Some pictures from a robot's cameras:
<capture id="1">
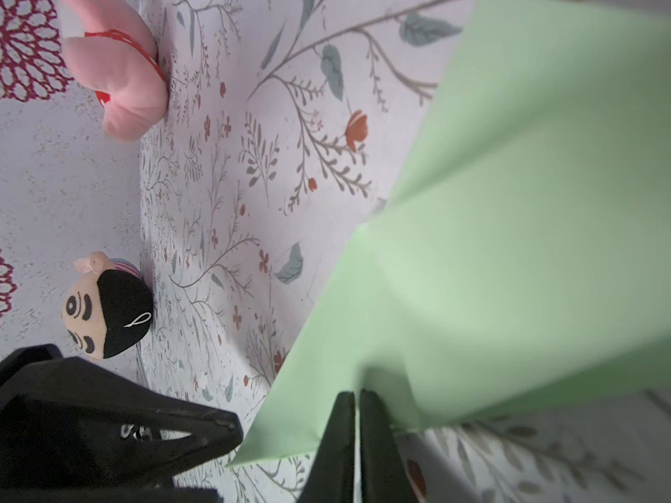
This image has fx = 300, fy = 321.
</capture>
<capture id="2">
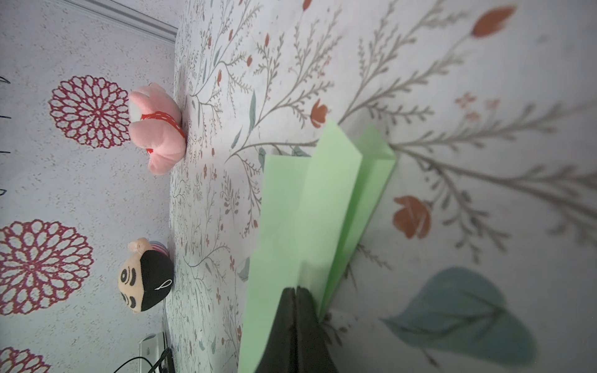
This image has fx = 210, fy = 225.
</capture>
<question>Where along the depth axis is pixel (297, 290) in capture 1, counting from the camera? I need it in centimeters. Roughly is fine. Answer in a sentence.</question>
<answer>From the lens, pixel (297, 290) in capture 1 is about 14 cm away.</answer>
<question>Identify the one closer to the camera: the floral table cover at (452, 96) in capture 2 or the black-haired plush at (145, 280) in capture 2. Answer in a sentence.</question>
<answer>The floral table cover at (452, 96) in capture 2 and the black-haired plush at (145, 280) in capture 2 differ in depth, and the closer of them is the floral table cover.</answer>
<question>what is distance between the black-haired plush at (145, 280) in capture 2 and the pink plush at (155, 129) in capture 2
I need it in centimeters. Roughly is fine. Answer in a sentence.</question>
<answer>Between the black-haired plush at (145, 280) in capture 2 and the pink plush at (155, 129) in capture 2, the distance is 30 cm.</answer>
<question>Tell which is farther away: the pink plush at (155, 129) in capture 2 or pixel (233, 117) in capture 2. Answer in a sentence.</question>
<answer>Comparing how far the pink plush at (155, 129) in capture 2 and pixel (233, 117) in capture 2 are from the camera, the farther is the pink plush at (155, 129) in capture 2.</answer>
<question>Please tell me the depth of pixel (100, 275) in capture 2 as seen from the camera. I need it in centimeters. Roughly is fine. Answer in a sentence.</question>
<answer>Pixel (100, 275) in capture 2 appears at a camera distance of 56 cm.</answer>
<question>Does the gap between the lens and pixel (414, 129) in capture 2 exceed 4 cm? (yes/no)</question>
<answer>Yes</answer>
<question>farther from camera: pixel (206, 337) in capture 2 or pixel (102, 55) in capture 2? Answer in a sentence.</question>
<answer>Seen from the camera, of pixel (206, 337) in capture 2 and pixel (102, 55) in capture 2 the further one is pixel (102, 55) in capture 2.</answer>
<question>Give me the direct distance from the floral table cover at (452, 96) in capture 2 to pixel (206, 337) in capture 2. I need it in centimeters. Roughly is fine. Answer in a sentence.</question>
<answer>The distance of the floral table cover at (452, 96) in capture 2 from pixel (206, 337) in capture 2 is about 30 cm.</answer>
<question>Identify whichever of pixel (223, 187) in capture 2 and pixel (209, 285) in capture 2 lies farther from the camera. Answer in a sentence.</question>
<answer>Depth comparison of pixel (223, 187) in capture 2 and pixel (209, 285) in capture 2: the farther is pixel (209, 285) in capture 2.</answer>
